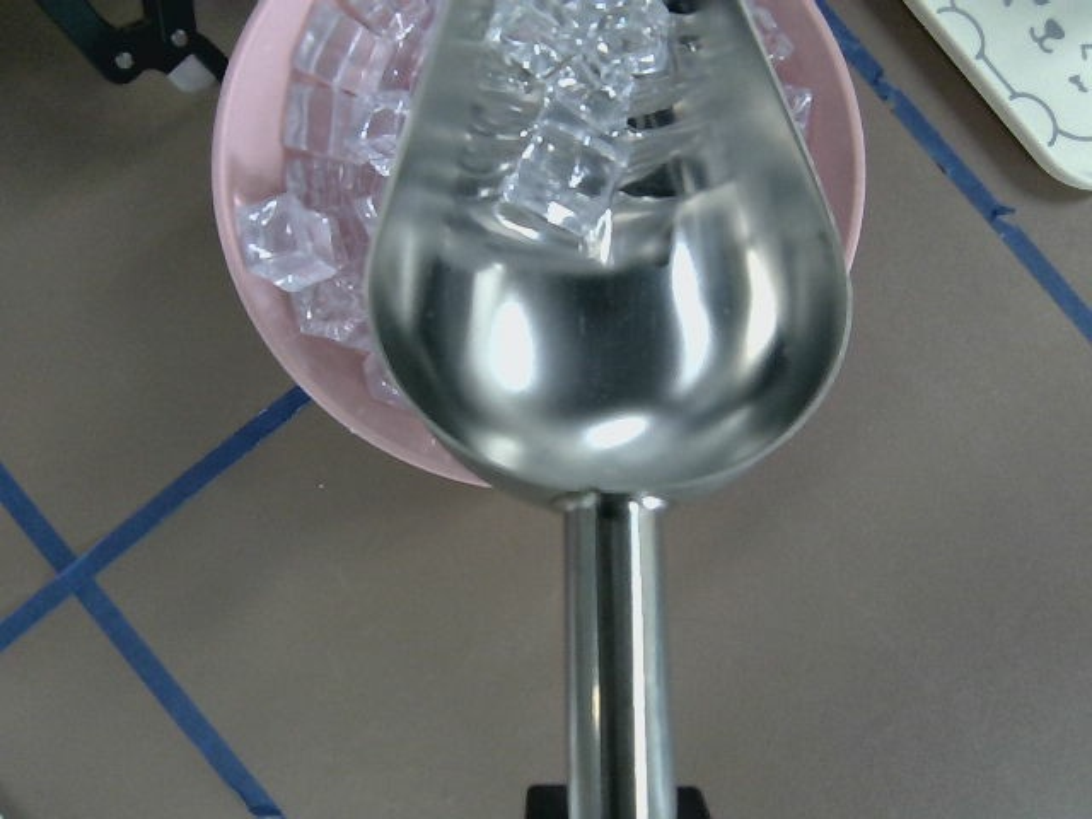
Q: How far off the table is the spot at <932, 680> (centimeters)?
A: ~0.0 cm
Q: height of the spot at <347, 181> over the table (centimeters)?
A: ~6.2 cm
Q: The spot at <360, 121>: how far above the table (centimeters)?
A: ~6.8 cm
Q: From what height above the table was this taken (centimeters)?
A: ~33.1 cm
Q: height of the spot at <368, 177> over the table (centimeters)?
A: ~6.0 cm
